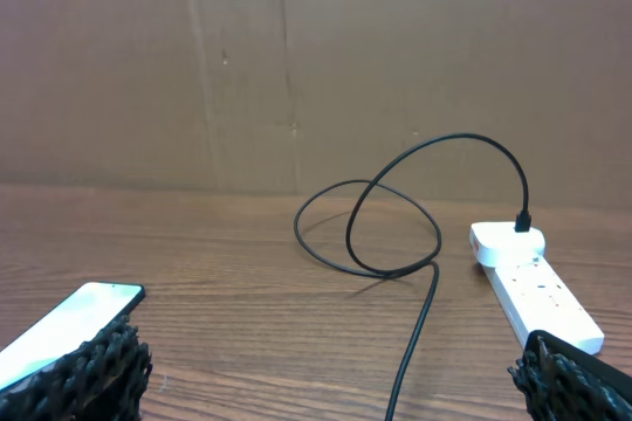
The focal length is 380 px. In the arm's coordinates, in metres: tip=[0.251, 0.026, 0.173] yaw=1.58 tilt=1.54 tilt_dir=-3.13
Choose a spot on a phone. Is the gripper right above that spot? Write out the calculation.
Phone: pixel (102, 299)
Going straight down, the gripper lands: below the image
Error right in the image ≈ -0.254 m
Error up in the image ≈ 0.238 m
Image right, in the arm's axes = (cos(yaw), sin(yaw)) = (cos(1.58), sin(1.58)) = (-0.009, 1.000)
Image up, in the arm's axes = (-sin(yaw), cos(yaw)) = (-1.000, -0.009)
Move = error right × image right + error up × image up = -0.254 × (-0.009, 1.000) + 0.238 × (-1.000, -0.009) = (-0.236, -0.256) m
Target = tip + move = (0.251, 0.026) + (-0.236, -0.256) = (0.015, -0.230) m
Distance to move = √((-0.236)² + (-0.256)²) = 0.348 m
Lined up (within 0.02 m)? 0.348 ≥ 0.02, so no
